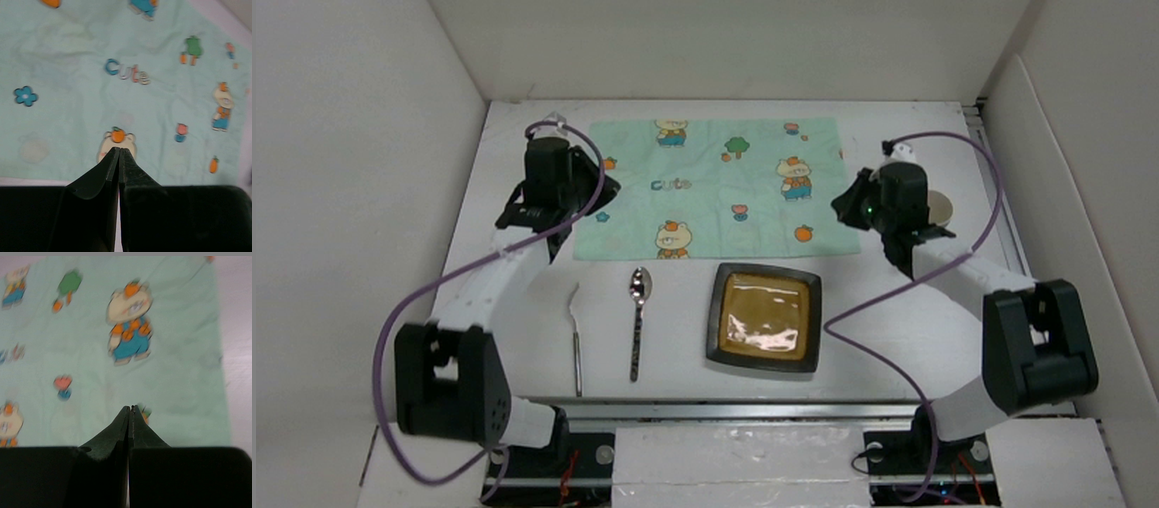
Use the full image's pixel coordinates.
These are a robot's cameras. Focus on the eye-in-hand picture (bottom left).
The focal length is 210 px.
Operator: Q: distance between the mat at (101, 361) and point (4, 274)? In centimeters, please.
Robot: roughly 33.4 centimetres
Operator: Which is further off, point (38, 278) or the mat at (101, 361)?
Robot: point (38, 278)
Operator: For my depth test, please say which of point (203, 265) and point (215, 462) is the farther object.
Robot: point (203, 265)
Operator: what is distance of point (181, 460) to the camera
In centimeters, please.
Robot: roughly 3.2 centimetres
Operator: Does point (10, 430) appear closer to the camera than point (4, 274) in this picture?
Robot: yes
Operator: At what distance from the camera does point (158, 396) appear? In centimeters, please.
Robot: roughly 25.0 centimetres
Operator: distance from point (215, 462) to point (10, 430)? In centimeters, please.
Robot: roughly 42.2 centimetres
